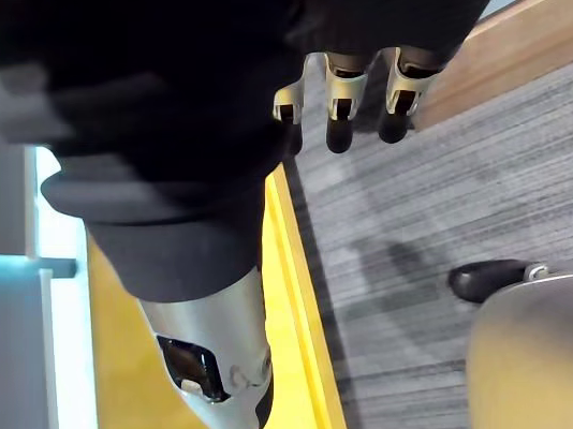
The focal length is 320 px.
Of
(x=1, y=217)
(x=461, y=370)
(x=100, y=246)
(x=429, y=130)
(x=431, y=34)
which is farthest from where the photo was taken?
(x=1, y=217)

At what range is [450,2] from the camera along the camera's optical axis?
0.07 meters

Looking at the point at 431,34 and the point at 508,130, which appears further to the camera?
the point at 508,130

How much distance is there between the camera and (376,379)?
58.7 centimetres

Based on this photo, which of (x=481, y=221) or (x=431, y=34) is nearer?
(x=431, y=34)

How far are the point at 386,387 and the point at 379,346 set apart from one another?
0.228ft

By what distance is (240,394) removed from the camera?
0.07 meters

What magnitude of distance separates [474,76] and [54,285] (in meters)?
1.11

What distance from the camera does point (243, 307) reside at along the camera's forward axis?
0.06 metres

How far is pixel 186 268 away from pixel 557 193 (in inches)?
24.92

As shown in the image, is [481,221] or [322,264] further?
[322,264]

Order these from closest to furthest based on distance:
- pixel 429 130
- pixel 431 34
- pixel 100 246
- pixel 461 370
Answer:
pixel 100 246, pixel 431 34, pixel 461 370, pixel 429 130

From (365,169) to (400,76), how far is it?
53.9 cm

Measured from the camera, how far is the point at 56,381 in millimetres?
812

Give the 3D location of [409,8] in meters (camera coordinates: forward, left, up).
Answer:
(0.070, -0.026, 0.044)

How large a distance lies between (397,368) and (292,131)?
0.56m

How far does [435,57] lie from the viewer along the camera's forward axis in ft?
0.36

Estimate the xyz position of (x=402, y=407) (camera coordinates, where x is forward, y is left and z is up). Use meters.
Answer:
(0.558, -0.203, -0.336)

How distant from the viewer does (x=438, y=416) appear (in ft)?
1.74

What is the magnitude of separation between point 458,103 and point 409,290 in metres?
0.34

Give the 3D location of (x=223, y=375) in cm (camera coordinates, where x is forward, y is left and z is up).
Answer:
(7.0, 1.4, -3.5)

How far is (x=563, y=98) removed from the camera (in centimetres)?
52.2

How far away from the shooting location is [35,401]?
30.62 inches
